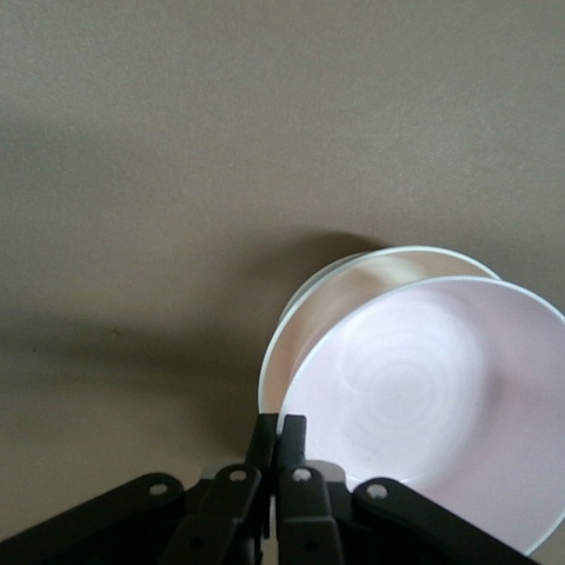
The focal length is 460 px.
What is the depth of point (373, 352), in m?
0.185
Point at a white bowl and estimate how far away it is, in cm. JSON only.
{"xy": [354, 279], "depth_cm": 18.3}
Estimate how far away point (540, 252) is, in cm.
22.4
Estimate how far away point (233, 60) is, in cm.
17.8
